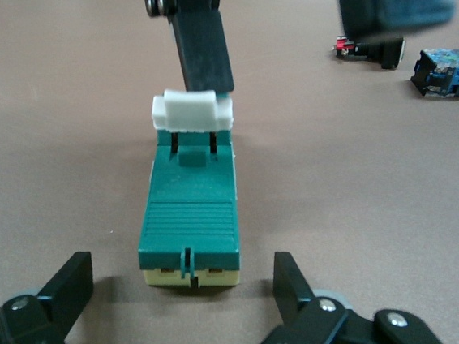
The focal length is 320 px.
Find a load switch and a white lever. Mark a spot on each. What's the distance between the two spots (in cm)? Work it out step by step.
Load switch: pixel (190, 217), depth ~ 14.5 cm
White lever: pixel (190, 111), depth ~ 15.7 cm
Gap across the image ~ 5.1 cm
Depth gap = 15.7 - 14.5 = 1.2 cm
Total distance = sqrt(gap across the image**2 + depth gap**2) = sqrt(5.1**2 + 1.2**2) = 5.2 cm
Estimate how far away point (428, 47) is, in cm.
35.8
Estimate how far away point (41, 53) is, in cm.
37.4
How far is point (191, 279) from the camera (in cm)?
15.0
